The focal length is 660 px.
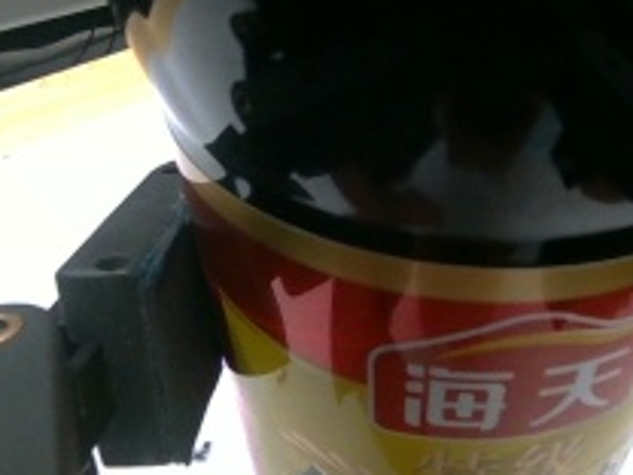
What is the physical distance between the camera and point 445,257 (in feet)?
0.204

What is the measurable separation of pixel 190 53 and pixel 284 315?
3.0 cm

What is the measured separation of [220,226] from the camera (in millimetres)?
74

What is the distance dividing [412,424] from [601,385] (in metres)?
0.023

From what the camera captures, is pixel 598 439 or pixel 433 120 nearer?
pixel 433 120

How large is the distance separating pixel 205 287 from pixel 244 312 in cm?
1.5

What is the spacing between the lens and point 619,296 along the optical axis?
0.211 ft

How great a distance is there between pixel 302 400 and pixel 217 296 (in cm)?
1.8

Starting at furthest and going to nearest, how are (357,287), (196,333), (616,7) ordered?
(196,333), (357,287), (616,7)

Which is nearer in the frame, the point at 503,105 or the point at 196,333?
the point at 503,105

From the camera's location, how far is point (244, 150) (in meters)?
0.063

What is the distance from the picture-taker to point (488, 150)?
5.4cm

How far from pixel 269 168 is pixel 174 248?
0.028 meters

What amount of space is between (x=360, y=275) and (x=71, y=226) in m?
0.315

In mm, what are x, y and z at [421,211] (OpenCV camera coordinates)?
(10, -2, 59)

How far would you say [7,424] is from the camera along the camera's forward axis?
0.212 feet

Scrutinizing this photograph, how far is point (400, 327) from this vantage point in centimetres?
6.8

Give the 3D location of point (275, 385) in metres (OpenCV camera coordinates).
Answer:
(-0.005, 0.019, 0.084)

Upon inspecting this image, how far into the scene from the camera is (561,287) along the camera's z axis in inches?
2.47

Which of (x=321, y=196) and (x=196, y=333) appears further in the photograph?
(x=196, y=333)

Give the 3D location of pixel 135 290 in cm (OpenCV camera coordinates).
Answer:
(-2.0, 0.6, 7.8)

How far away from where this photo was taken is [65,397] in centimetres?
6.9

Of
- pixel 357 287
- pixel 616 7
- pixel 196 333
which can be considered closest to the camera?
pixel 616 7
